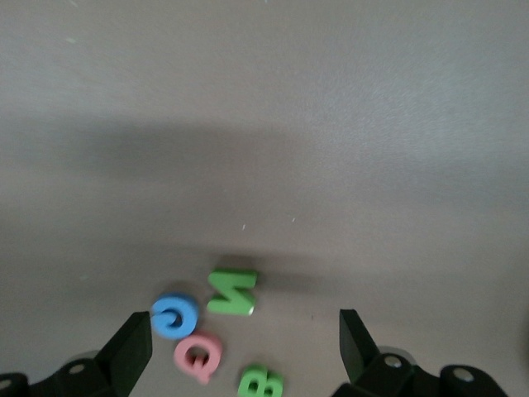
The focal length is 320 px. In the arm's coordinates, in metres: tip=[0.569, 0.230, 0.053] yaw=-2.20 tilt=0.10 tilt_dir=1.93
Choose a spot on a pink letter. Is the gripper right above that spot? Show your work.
Pink letter: at (199, 367)
Where the gripper would land: (253, 274)
Error right in the image ≈ -0.041 m
Error up in the image ≈ -0.072 m
Image right, in the arm's axes = (cos(yaw), sin(yaw)) = (cos(-2.20), sin(-2.20)) = (-0.589, -0.808)
Image up, in the arm's axes = (-sin(yaw), cos(yaw)) = (0.808, -0.589)
Move = error right × image right + error up × image up = -0.041 × (-0.589, -0.808) + (-0.072) × (0.808, -0.589) = (-0.034, 0.076) m
Target = tip + move = (0.569, 0.230) + (-0.034, 0.076) = (0.535, 0.306) m
Distance to move = √((-0.034)² + 0.076²) = 0.083 m
Lined up (within 0.02 m)? 0.083 ≥ 0.02, so no
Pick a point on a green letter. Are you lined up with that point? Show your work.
Green letter: at (230, 281)
Where the gripper would land: (253, 274)
Error right in the image ≈ -0.016 m
Error up in the image ≈ -0.005 m
Image right, in the arm's axes = (cos(yaw), sin(yaw)) = (cos(-2.20), sin(-2.20)) = (-0.589, -0.808)
Image up, in the arm's axes = (-sin(yaw), cos(yaw)) = (0.808, -0.589)
Move = error right × image right + error up × image up = -0.016 × (-0.589, -0.808) + (-0.005) × (0.808, -0.589) = (0.005, 0.016) m
Target = tip + move = (0.569, 0.230) + (0.005, 0.016) = (0.574, 0.246) m
Distance to move = √(0.005² + 0.016²) = 0.017 m
Lined up (within 0.02 m)? 0.017 < 0.02, so yes
